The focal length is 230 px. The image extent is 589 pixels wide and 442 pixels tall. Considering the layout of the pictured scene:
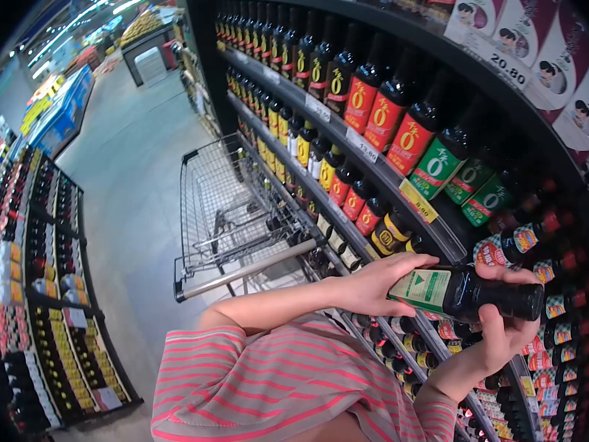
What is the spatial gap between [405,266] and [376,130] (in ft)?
0.861

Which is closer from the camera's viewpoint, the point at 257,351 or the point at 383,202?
the point at 257,351

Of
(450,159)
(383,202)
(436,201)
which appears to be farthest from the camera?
(383,202)

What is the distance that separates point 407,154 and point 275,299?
1.083ft

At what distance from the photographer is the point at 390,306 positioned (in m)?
0.274

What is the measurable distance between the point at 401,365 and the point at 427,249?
856 millimetres

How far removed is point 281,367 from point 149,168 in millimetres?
2275

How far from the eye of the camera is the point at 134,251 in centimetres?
153.8

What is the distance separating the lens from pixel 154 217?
63.64 inches

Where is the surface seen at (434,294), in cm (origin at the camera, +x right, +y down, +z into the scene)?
(15.7, 8.1, 20.8)

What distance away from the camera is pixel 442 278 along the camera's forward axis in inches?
8.17

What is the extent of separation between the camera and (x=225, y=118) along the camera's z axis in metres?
1.163

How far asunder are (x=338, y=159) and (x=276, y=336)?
484 mm

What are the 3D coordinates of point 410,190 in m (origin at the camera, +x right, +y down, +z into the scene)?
(0.216, -0.059, 0.382)

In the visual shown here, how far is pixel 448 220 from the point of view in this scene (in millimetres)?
396

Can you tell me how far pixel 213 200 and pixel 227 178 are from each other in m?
0.149

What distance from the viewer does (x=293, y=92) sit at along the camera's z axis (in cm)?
52.4

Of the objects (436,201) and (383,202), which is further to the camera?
(383,202)

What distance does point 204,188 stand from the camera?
47.01 inches

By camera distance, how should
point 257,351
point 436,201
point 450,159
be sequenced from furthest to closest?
point 436,201 → point 450,159 → point 257,351

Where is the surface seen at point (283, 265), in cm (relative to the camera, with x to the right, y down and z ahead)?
(-7.3, 28.4, 144.6)

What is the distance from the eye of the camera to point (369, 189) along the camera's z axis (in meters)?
0.540
